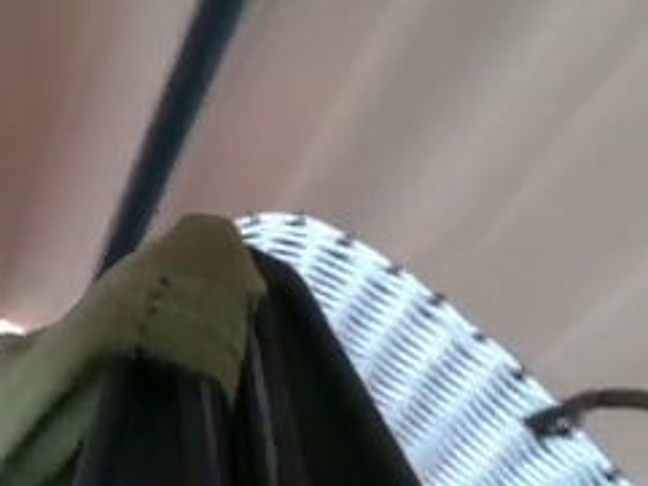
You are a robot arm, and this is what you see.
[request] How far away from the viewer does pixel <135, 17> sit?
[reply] 592mm
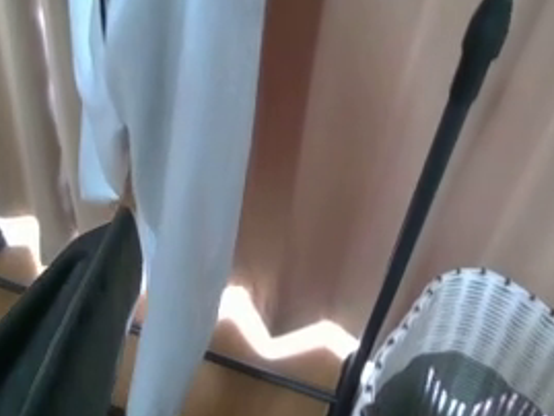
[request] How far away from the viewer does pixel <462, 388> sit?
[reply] 924mm
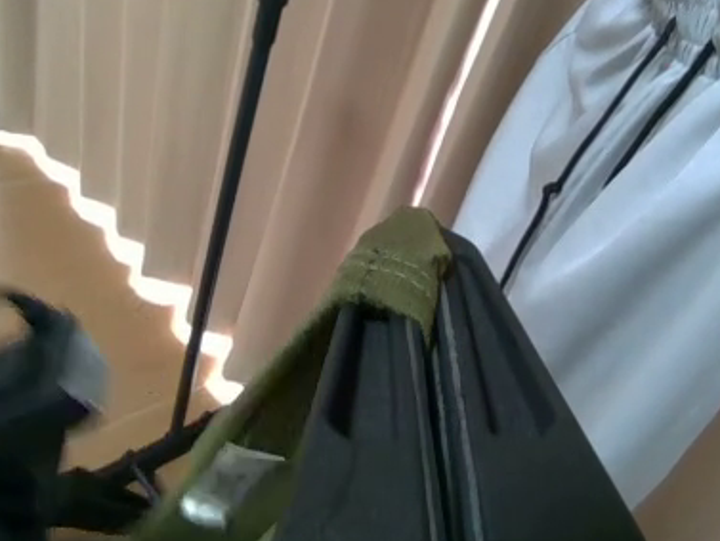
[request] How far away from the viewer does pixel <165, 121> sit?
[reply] 1008mm
